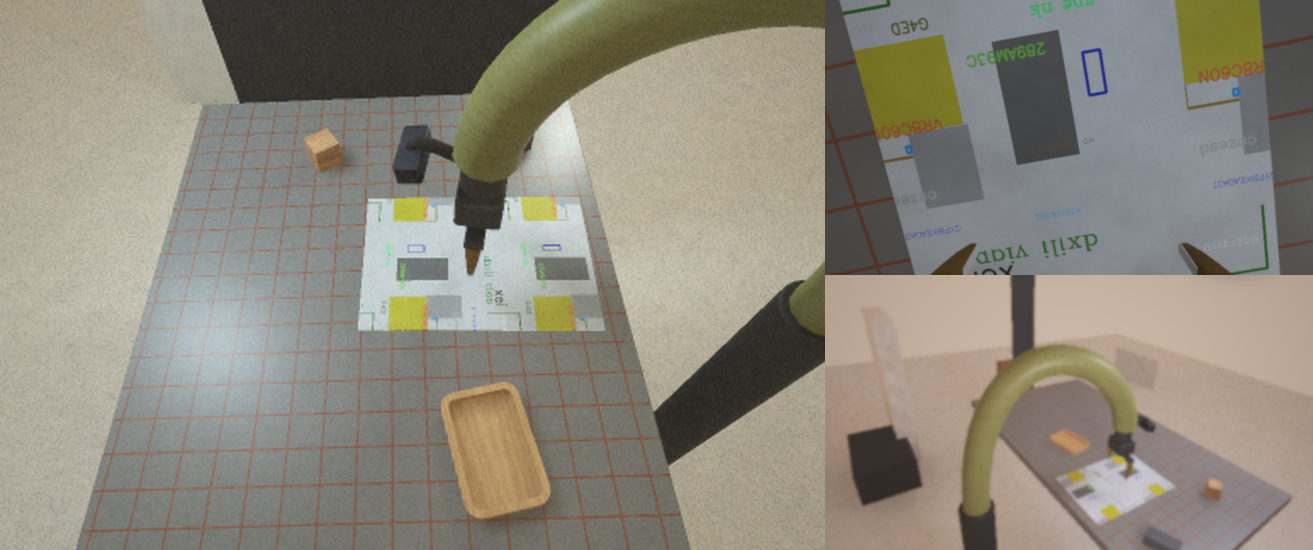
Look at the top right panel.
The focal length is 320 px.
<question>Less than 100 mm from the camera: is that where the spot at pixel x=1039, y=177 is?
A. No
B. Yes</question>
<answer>A</answer>
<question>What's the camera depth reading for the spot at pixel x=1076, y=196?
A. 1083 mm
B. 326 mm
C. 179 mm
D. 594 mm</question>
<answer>C</answer>
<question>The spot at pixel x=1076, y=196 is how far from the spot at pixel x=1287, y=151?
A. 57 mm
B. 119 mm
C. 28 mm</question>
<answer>B</answer>
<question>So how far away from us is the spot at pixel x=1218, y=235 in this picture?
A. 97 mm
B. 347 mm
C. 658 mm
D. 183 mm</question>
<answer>D</answer>
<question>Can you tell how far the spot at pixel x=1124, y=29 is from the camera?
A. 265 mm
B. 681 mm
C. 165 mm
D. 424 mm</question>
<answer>C</answer>
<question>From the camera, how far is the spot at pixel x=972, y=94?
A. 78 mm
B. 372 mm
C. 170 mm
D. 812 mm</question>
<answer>C</answer>
